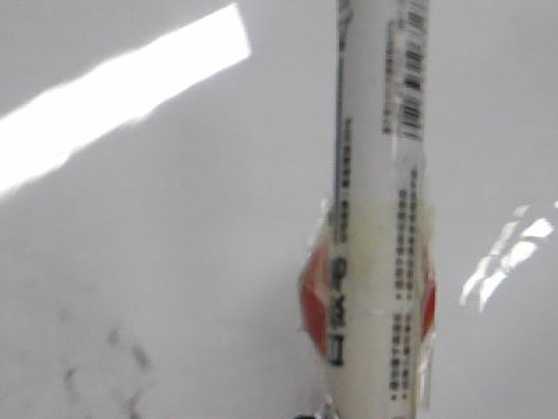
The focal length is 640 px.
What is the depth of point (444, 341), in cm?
18.1
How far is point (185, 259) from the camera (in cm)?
15.9
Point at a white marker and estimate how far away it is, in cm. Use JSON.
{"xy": [377, 228], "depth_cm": 9.5}
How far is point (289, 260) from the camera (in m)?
0.170
